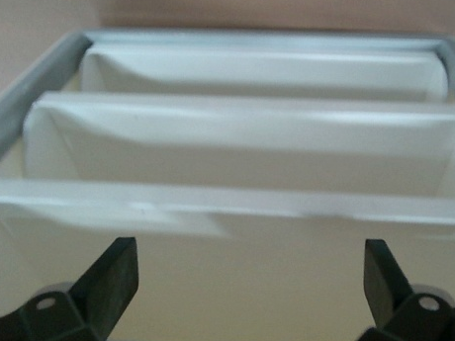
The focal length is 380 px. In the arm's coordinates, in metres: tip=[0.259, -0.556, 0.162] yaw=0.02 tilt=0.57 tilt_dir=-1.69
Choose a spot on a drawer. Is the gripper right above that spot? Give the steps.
Drawer: at (243, 206)
Where the gripper would land: (256, 230)
Offset right in the image ≈ -0.005 m
Offset up in the image ≈ 0.018 m
Image right, in the arm's axes = (cos(yaw), sin(yaw)) = (cos(0.02), sin(0.02)) = (1.000, 0.020)
Image up, in the arm's axes = (-sin(yaw), cos(yaw)) = (-0.020, 1.000)
Move = offset right · image right + offset up · image up = -0.005 · (1.000, 0.020) + 0.018 · (-0.020, 1.000) = (-0.005, 0.018) m
New position = tip + move = (0.259, -0.556) + (-0.005, 0.018) = (0.254, -0.538) m
Distance to move = √((-0.005)² + 0.018²) = 0.019 m
Lined up (within 0.02 m)? 0.019 < 0.02, so yes
